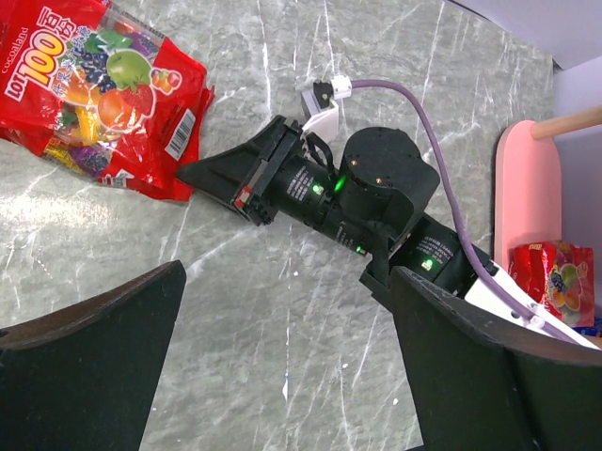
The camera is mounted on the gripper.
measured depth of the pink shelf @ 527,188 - 64.1cm
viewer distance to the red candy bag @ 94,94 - 30.4cm
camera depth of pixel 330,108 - 36.3cm
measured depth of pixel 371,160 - 26.4cm
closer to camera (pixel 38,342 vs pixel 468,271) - pixel 38,342
